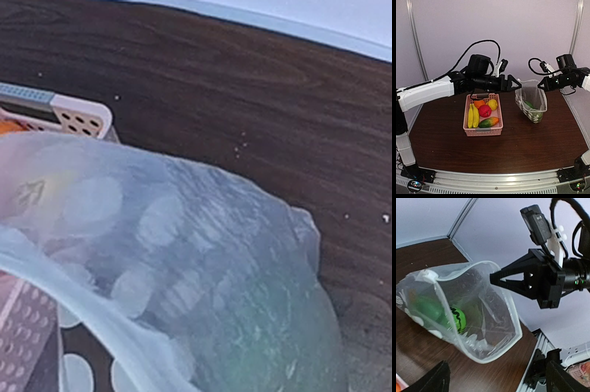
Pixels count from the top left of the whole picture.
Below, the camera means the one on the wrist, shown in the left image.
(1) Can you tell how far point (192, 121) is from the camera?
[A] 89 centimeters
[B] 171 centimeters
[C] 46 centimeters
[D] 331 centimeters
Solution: C
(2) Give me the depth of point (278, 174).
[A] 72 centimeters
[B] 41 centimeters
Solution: B
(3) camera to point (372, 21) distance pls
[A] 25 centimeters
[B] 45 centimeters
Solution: B
